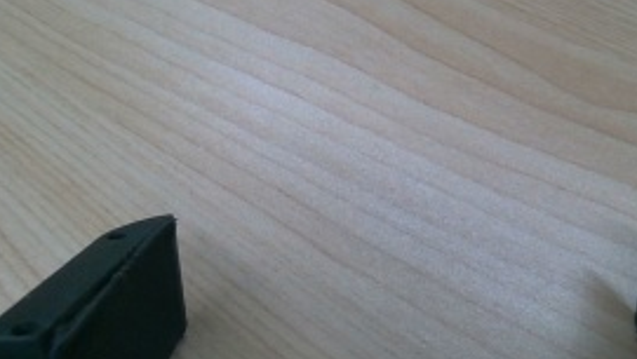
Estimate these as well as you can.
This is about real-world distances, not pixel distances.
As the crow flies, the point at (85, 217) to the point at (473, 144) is 8.7 cm.
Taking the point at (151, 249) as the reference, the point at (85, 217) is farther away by 3.7 cm.
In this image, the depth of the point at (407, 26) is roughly 13.5 cm.
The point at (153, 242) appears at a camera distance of 7.8 cm.
